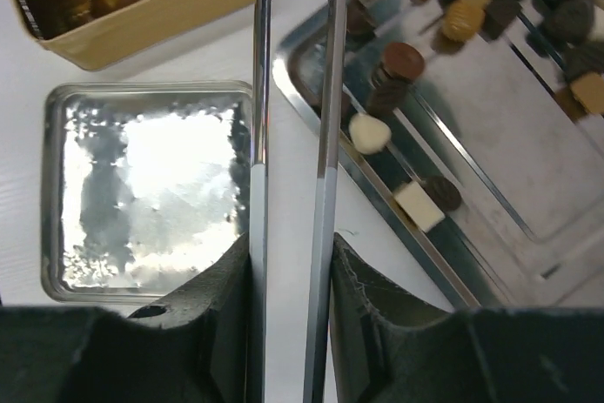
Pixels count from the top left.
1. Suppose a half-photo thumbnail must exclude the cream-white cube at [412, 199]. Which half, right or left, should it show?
Left.
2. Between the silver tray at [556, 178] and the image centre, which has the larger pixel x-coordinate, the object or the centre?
The object.
